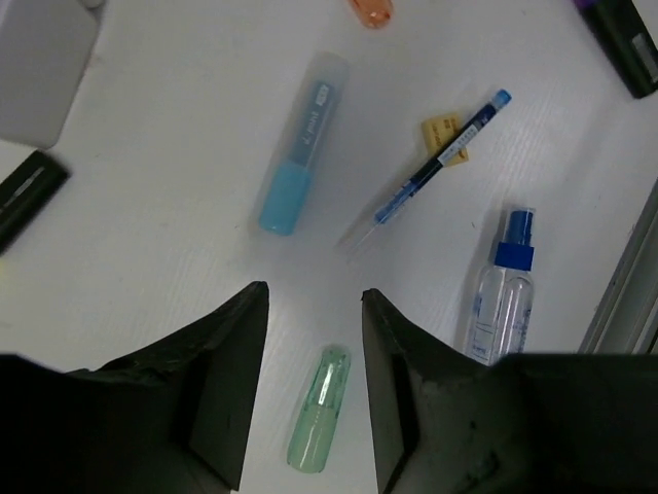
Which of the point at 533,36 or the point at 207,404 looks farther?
the point at 533,36

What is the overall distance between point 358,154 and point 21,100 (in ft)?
0.64

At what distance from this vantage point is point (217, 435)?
0.09m

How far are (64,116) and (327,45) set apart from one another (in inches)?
6.87

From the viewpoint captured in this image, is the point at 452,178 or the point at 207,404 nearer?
the point at 207,404

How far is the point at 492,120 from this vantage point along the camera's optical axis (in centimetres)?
27.3

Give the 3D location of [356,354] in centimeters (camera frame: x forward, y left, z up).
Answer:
(28.0, -1.9, -7.2)

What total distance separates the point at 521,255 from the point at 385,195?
96mm

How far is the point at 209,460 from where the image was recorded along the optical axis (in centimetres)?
8.1

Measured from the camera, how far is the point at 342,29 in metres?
0.26

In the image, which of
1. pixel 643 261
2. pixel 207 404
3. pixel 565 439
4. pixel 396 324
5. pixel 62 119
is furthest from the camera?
pixel 643 261

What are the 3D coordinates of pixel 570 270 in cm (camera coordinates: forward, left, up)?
(28.5, -17.1, -1.4)

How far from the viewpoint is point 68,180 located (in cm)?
25.9

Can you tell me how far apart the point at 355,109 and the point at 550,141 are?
137 millimetres

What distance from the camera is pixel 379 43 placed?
0.26 meters

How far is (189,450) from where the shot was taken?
0.229 ft

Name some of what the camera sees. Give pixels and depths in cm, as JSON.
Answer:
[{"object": "blue marker", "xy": [298, 144], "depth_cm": 25.3}]

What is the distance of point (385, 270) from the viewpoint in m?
0.28
